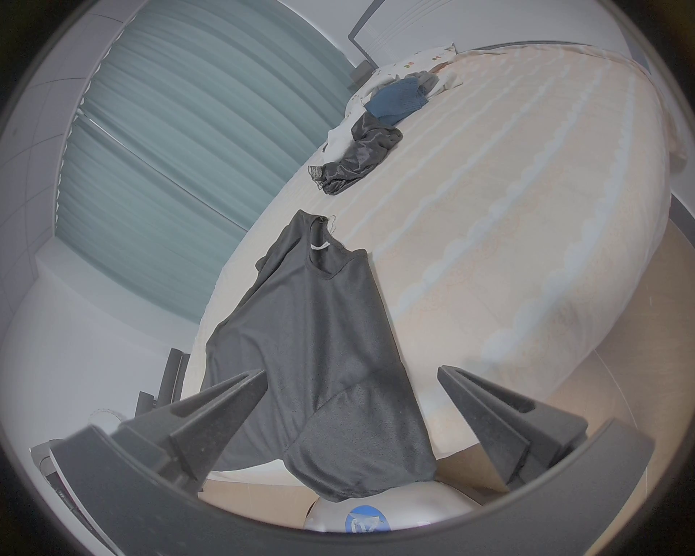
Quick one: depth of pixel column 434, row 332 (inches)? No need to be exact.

approximately 5 in

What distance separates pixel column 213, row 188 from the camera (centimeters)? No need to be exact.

approximately 132 cm

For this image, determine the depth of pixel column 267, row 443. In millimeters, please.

approximately 178 mm

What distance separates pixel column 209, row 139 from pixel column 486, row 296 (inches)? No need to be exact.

approximately 75 in

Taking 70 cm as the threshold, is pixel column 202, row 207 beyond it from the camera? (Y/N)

Y

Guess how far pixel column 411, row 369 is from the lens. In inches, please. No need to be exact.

approximately 5 in

